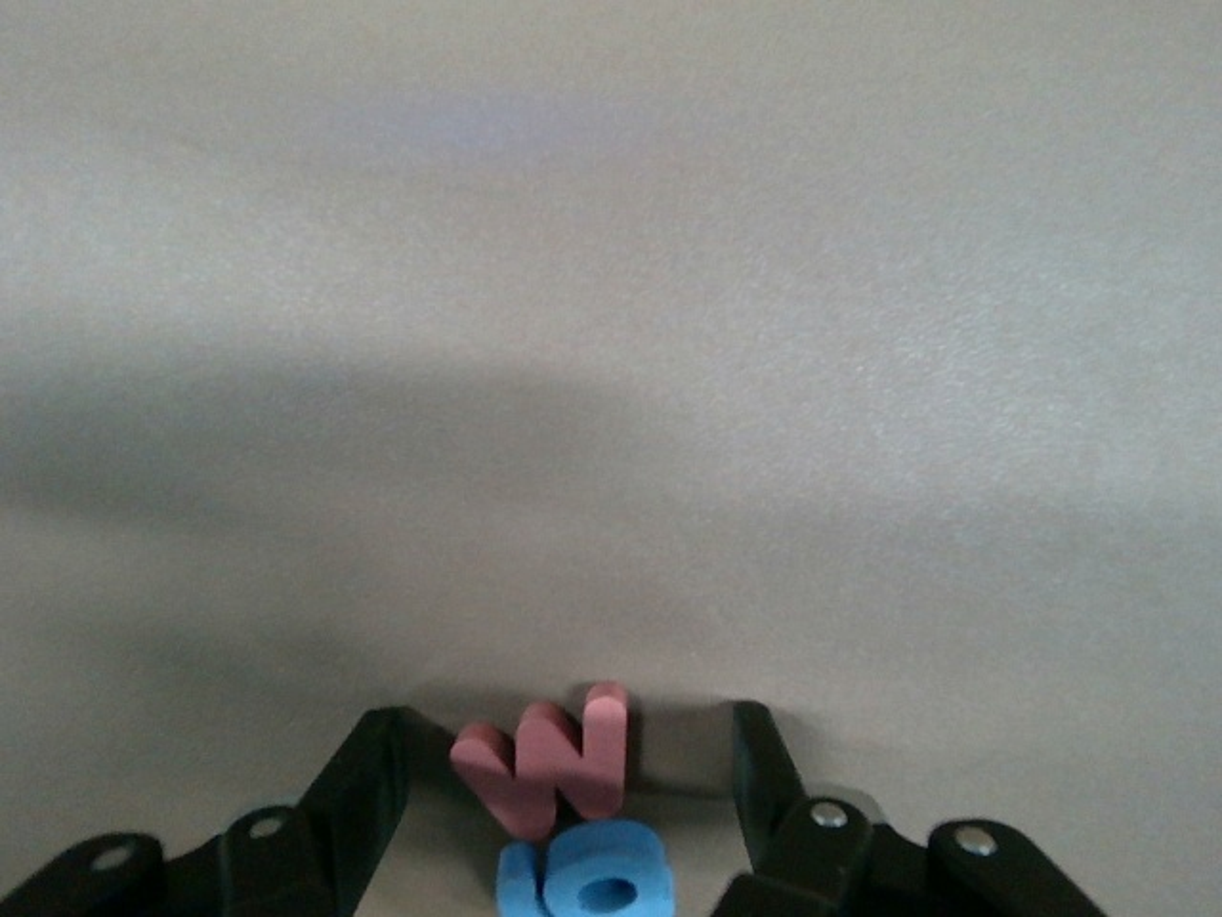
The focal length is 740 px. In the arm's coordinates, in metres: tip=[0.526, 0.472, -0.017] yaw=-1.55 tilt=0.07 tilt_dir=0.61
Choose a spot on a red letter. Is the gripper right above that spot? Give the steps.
Red letter: pixel (548, 767)
Going straight down, the gripper lands at: (566, 730)
Gap right in the image ≈ -0.002 m
Gap up in the image ≈ 0.001 m
Image right, in the arm's axes = (cos(yaw), sin(yaw)) = (cos(-1.55), sin(-1.55)) = (0.021, -1.000)
Image up, in the arm's axes = (-sin(yaw), cos(yaw)) = (1.000, 0.021)
Move = gap right · image right + gap up · image up = -0.002 · (0.021, -1.000) + 0.001 · (1.000, 0.021) = (0.001, 0.002) m
Goal = tip + move = (0.526, 0.472) + (0.001, 0.002) = (0.527, 0.474) m
Distance to move = √(0.001² + 0.002²) = 0.002 m
Lined up (within 0.02 m)? 0.002 < 0.02, so yes
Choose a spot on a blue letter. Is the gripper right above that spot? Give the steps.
Blue letter: pixel (608, 881)
Going straight down, the gripper lands at: (566, 730)
Gap right in the image ≈ 0.010 m
Gap up in the image ≈ -0.023 m
Image right, in the arm's axes = (cos(yaw), sin(yaw)) = (cos(-1.55), sin(-1.55)) = (0.021, -1.000)
Image up, in the arm's axes = (-sin(yaw), cos(yaw)) = (1.000, 0.021)
Move = gap right · image right + gap up · image up = 0.010 · (0.021, -1.000) + (-0.023) · (1.000, 0.021) = (-0.023, -0.010) m
Goal = tip + move = (0.526, 0.472) + (-0.023, -0.010) = (0.503, 0.462) m
Distance to move = √((-0.023)² + (-0.010)²) = 0.025 m
Lined up (within 0.02 m)? 0.025 ≥ 0.02, so no
